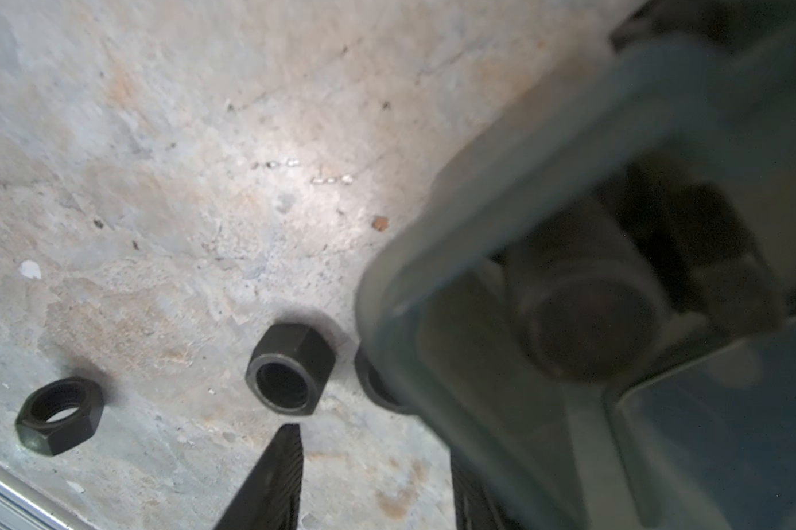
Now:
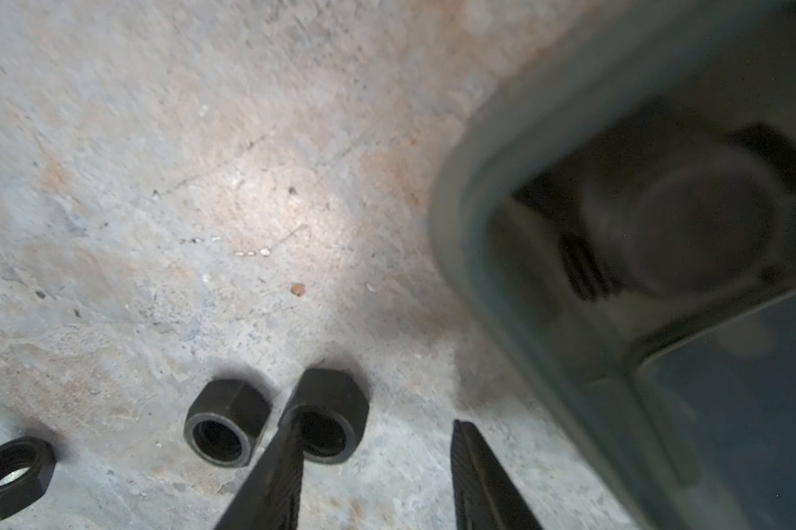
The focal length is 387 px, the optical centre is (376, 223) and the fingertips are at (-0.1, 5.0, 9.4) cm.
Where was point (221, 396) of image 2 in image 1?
[288, 338]
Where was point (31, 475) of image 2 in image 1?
[80, 415]
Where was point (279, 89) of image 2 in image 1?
out of view
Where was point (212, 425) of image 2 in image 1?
[276, 368]
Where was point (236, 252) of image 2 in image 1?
[315, 179]
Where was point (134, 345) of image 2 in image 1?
[193, 282]
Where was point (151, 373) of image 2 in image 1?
[209, 314]
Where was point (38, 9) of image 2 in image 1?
out of view
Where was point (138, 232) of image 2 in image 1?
[208, 154]
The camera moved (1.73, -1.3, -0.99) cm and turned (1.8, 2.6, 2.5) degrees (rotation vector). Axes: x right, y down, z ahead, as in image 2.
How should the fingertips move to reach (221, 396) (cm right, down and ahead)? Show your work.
In image 1: (288, 338)
Lens distortion: small
Without the rotation = (288, 338) rotated by (-1.8, -2.6, -2.5) degrees = (274, 357)
Disparity in x = 274 - 221 = 53 px
Pixels from centre = 274 - 376 = -102 px
Depth = (focal length * move right - pixels from centre * move ahead) / disparity = (387 * 1.73 - (-102) * (-0.99)) / 53 = (669.51 - 100.98) / 53 = 568.53 / 53 = 10.7 cm
Right of the camera: about -4.3 cm
Down from the camera: about 4.4 cm
From the fingertips = (right, down, depth) - fingertips = (-4.3, 4.4, 10.7) - (-0.1, 5.0, 9.4) = (-4.2, -0.6, 1.3) cm
Between the fingers? maybe
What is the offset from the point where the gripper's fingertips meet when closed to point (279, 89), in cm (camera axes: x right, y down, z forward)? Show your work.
In image 1: out of view, so can't triangulate
Depth by eye: about 8.3 cm
Right of the camera: about -2.1 cm
Down from the camera: about -2.7 cm
From the fingertips = (right, down, depth) - fingertips = (-2.1, -2.7, 8.3) - (-0.1, 5.0, 9.4) = (-2.0, -7.7, -1.1) cm
Between the fingers? no
